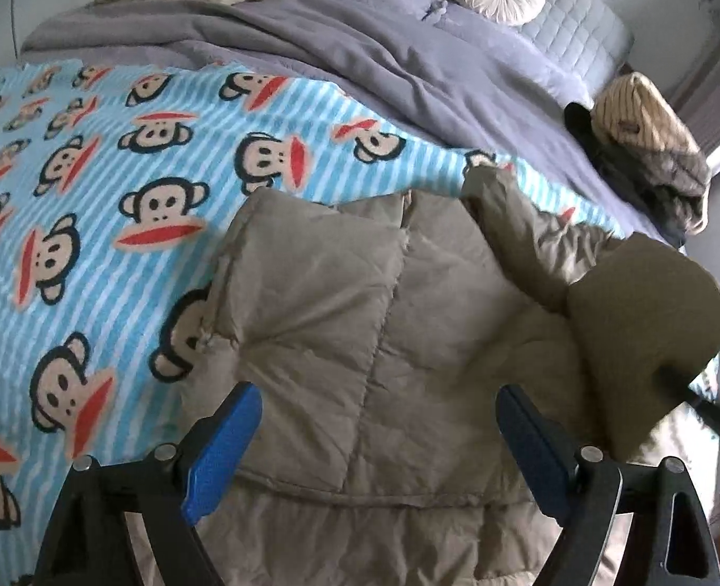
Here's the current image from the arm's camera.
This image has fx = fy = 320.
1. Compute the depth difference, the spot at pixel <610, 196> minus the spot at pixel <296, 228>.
about 27.5 centimeters
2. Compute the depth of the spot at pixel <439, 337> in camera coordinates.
about 18.4 centimeters
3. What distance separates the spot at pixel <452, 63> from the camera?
about 47.7 centimeters
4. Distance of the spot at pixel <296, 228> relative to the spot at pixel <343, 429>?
about 11.7 centimeters
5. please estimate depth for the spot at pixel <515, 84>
about 54.8 centimeters
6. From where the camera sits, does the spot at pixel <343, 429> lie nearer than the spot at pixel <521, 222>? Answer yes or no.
yes
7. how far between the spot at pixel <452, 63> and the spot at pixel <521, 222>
about 44.4 centimeters
